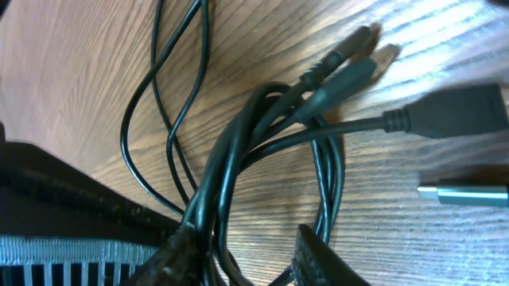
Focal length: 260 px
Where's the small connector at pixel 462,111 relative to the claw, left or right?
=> right
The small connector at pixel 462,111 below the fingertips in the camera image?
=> no
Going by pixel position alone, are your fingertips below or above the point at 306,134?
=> below
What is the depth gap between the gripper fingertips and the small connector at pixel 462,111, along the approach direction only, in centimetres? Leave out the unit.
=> 1.8
